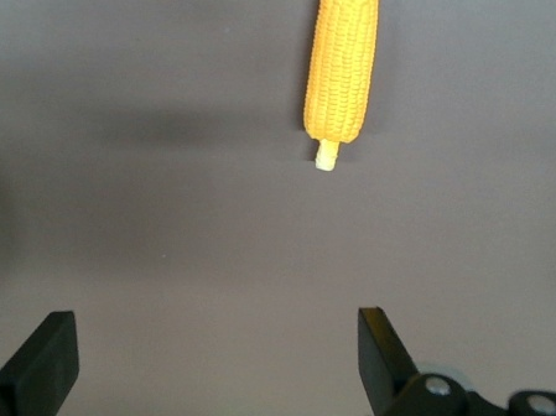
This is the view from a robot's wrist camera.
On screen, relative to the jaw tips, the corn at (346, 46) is higher.
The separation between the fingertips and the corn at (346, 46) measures 25.6 cm.
